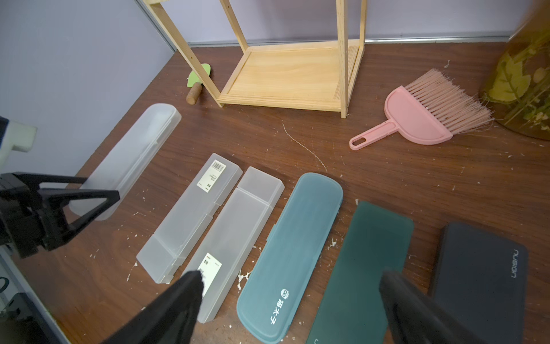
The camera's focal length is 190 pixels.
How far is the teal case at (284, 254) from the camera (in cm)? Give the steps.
True size ≈ 7.6 cm
Endpoints: (265, 246), (314, 268)
Apparent size = sqrt((314 - 265)^2 + (268 - 246)^2) = 54 px
Depth = focal length * true size / apparent size = 190 * 7.6 / 54 = 26.7 cm
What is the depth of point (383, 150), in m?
0.322
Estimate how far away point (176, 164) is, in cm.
45.1
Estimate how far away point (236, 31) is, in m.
0.483
